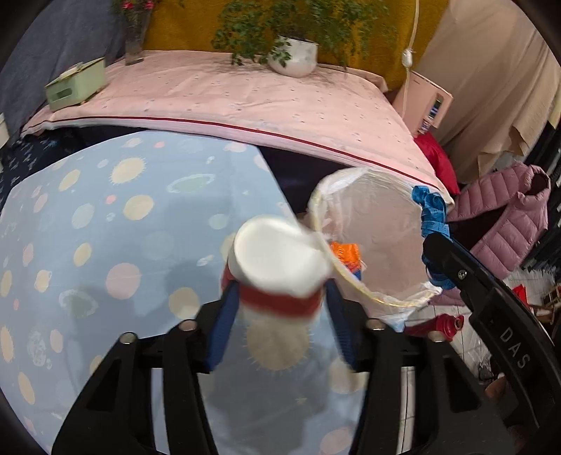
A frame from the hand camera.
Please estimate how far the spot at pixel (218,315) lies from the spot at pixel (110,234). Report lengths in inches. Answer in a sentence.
In the real scene, the spot at pixel (218,315) and the spot at pixel (110,234) are separated by 9.1 inches, point to point.
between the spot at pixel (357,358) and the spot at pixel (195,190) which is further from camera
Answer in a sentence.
Of the pair the spot at pixel (357,358) and the spot at pixel (195,190), the one farther out is the spot at pixel (195,190).
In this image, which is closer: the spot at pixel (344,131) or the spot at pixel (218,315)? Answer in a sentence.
When the spot at pixel (344,131) and the spot at pixel (218,315) are compared by distance to the camera, the closer is the spot at pixel (218,315).
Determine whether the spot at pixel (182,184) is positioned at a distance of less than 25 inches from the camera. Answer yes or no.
Yes
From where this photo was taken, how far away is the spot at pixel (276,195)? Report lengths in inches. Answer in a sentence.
The camera is separated from the spot at pixel (276,195) by 11.9 inches.
